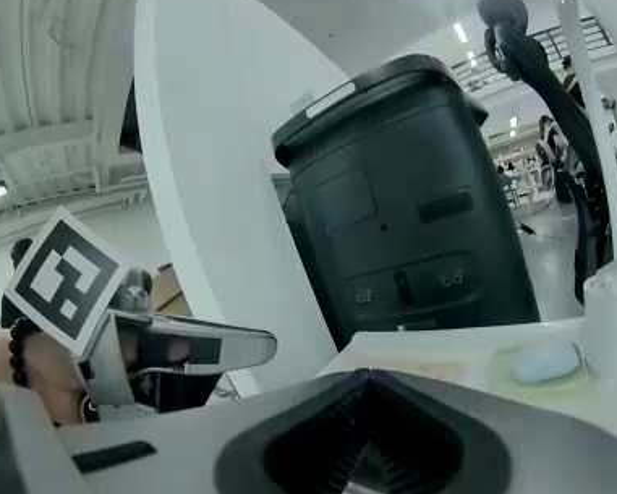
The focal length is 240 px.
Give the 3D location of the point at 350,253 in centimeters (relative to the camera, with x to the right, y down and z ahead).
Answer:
(10.8, 1.7, 62.8)

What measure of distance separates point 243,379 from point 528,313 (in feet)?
2.329

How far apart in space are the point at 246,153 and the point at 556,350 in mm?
736

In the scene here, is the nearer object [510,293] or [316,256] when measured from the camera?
[510,293]

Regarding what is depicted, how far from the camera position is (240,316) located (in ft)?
1.705

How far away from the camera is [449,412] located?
0.059 meters

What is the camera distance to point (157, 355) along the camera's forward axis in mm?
146

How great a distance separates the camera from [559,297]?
4.210 ft

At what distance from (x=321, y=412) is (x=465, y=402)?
4.9 centimetres

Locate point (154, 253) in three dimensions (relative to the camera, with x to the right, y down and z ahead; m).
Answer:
(-2.320, 0.086, 3.578)

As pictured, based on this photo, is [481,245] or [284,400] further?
[481,245]

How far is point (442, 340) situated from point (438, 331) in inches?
1.01

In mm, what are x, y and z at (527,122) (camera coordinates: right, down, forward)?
(4409, -2753, 3512)

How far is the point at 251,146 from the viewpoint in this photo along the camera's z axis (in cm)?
63.5

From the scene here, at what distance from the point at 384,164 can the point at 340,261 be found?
10.93 inches

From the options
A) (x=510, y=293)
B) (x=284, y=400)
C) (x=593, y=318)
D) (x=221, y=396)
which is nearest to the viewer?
(x=284, y=400)

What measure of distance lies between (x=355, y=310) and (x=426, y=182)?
0.392 m

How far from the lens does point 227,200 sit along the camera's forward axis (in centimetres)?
56.2

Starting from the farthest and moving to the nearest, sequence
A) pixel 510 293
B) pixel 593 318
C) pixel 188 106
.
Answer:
pixel 188 106 > pixel 510 293 > pixel 593 318

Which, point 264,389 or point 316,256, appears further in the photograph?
point 316,256

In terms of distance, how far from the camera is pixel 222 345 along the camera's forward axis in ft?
0.539

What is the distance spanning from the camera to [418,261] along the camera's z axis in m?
0.520

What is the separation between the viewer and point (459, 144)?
442 millimetres
